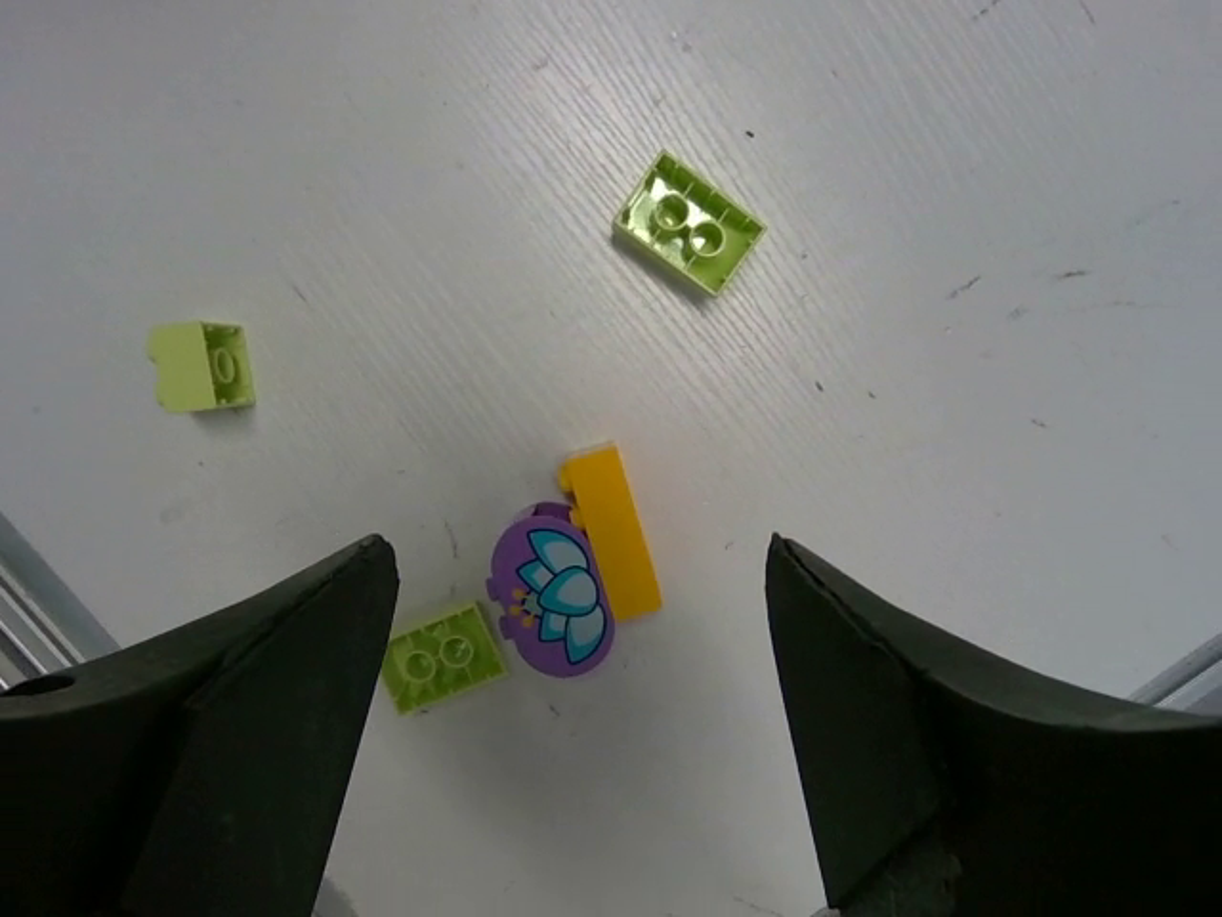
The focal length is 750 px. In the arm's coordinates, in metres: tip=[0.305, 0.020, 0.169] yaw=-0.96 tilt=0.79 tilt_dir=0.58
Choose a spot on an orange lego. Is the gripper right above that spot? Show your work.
Orange lego: at (611, 533)
Where the gripper would land: (584, 481)
Gap right in the image ≈ 0.009 m
Gap up in the image ≈ -0.020 m
Image right, in the arm's axes = (cos(yaw), sin(yaw)) = (cos(-0.96), sin(-0.96)) = (0.574, -0.819)
Image up, in the arm's axes = (-sin(yaw), cos(yaw)) = (0.819, 0.574)
Move = gap right · image right + gap up · image up = 0.009 · (0.574, -0.819) + (-0.020) · (0.819, 0.574) = (-0.011, -0.019) m
Goal = tip + move = (0.305, 0.020) + (-0.011, -0.019) = (0.294, 0.001) m
Length of the move = √((-0.011)² + (-0.019)²) = 0.022 m
Lined up (within 0.02 m)? 0.022 ≥ 0.02, so no
